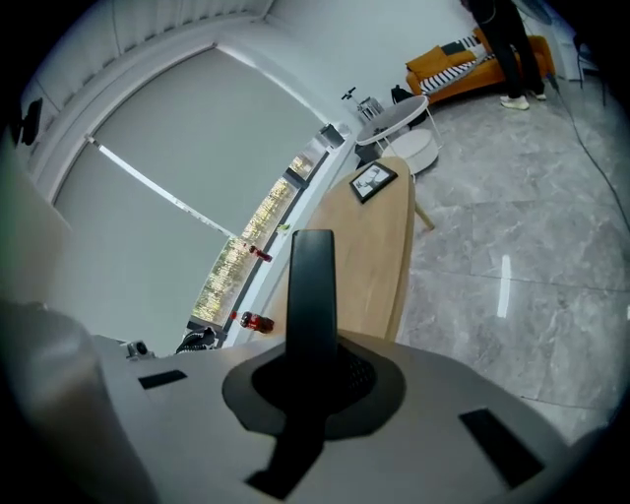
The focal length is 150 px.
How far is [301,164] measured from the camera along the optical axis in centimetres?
158.4

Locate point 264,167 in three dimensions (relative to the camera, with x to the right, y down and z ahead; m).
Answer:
(-0.479, -0.748, 1.153)

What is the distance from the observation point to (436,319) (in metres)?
0.485

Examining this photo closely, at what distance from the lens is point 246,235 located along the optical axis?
124.0 cm

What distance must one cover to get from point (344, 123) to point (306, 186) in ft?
3.160

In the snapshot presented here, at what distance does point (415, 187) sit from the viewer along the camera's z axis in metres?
0.876

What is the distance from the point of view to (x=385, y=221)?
354 mm

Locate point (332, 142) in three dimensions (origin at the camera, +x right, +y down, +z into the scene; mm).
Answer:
(157, -1294, 1491)

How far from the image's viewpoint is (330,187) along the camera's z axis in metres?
1.334

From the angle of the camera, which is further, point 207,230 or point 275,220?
point 275,220

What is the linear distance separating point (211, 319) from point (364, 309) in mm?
1354

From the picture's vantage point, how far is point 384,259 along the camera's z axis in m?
0.303

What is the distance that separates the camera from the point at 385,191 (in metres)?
0.412

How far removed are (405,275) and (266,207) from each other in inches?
53.72

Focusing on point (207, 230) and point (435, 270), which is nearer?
point (435, 270)

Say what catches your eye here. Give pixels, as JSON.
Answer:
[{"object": "black bar", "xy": [312, 286]}]

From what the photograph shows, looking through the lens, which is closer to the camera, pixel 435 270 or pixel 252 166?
pixel 435 270

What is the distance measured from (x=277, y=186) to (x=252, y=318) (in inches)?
51.73
